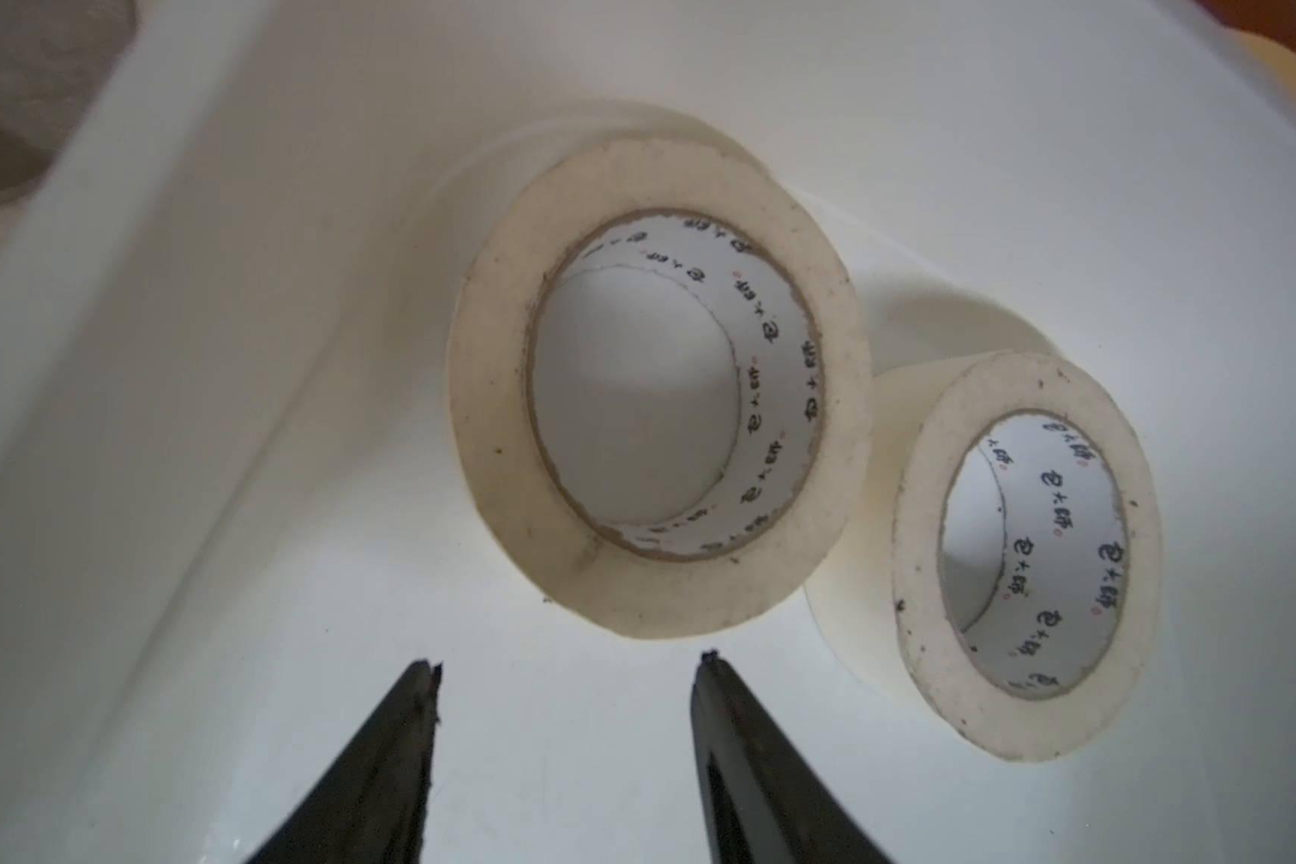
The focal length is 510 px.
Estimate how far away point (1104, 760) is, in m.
0.187
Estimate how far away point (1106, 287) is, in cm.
15.2
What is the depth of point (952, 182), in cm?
14.0
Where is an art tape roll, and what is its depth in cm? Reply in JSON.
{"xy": [1008, 496], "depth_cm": 19.2}
